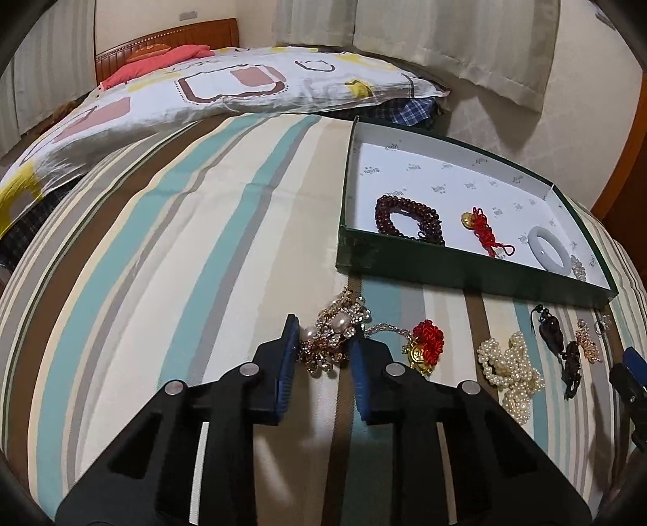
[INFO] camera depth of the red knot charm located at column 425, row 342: 12.1 centimetres
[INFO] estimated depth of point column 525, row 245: 19.4 centimetres
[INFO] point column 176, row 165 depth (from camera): 23.2 centimetres
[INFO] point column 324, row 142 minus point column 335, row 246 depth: 10.9 centimetres
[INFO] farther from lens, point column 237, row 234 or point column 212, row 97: point column 212, row 97
